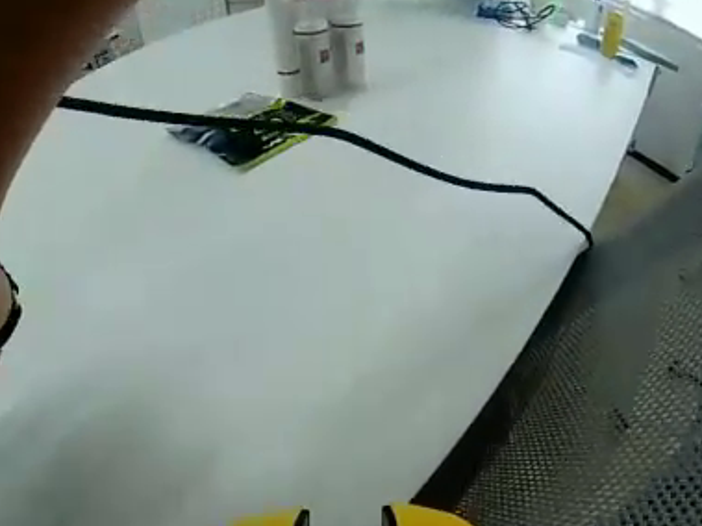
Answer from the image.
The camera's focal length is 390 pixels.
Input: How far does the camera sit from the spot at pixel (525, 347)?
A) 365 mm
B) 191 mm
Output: B) 191 mm
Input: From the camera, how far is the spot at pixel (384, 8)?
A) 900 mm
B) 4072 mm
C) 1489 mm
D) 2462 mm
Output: A) 900 mm
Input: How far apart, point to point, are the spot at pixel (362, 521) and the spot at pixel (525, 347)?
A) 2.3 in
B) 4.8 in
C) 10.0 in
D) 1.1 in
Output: B) 4.8 in
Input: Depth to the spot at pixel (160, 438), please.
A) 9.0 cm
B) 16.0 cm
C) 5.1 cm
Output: B) 16.0 cm
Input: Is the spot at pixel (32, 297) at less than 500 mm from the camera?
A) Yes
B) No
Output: A) Yes
